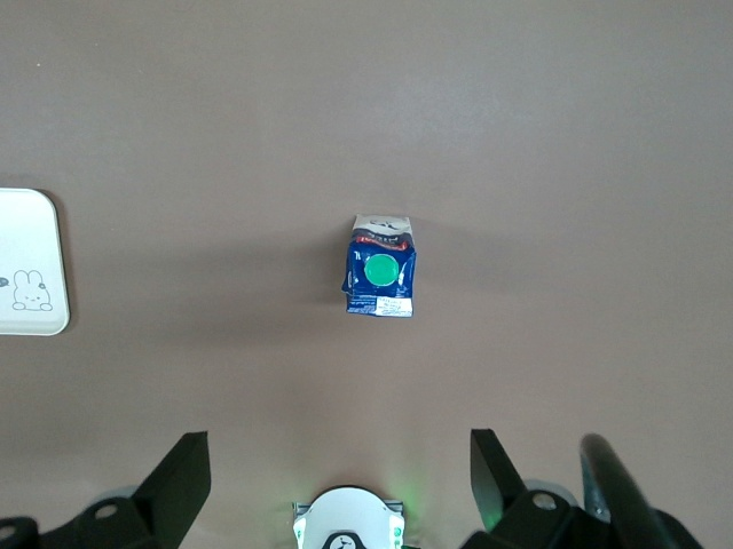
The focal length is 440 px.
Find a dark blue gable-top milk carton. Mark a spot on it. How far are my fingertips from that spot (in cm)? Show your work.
Where the fingertips would meet: at (339, 437), depth ≈ 16.4 cm
Dark blue gable-top milk carton: at (380, 260), depth ≈ 44.8 cm
Forward = object depth - fingertip depth = 44.8 - 16.4 = 28.4 cm
Right of the fingertips ≈ 2.3 cm
Down from the fingertips ≈ -7.6 cm
Distance = sqrt(forward^2 + right^2 + down^2) = sqrt(28.4^2 + 2.3^2 + (-7.6)^2) = 29.5 cm
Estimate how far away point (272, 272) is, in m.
0.656
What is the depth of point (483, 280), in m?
0.658
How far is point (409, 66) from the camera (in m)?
0.587
